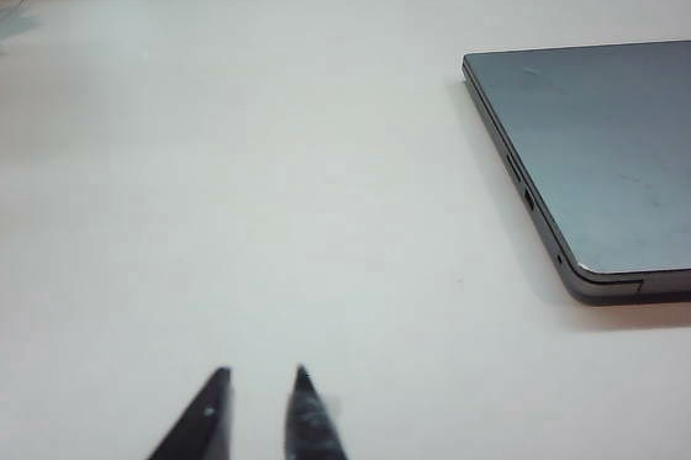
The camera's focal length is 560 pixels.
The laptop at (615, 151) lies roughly 11.3 in from the fingertips.
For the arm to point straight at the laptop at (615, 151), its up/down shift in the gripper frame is 2.6 in down.
